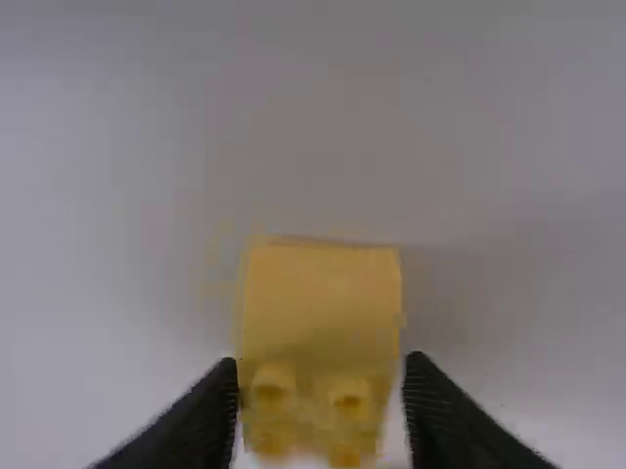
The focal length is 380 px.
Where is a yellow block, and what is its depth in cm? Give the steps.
Pixel: (322, 303)
Edges: (238, 349), (398, 357)
Span in the image = √((398 - 238)² + (357 - 349)²) = 160 px
True span ≈ 3.3 cm
Distance from the camera = focal length × true span / span in the image = 380 × 3.3 / 160 = 7.8 cm
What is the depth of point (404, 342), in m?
0.100
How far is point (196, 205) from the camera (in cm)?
8.5
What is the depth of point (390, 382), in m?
0.079
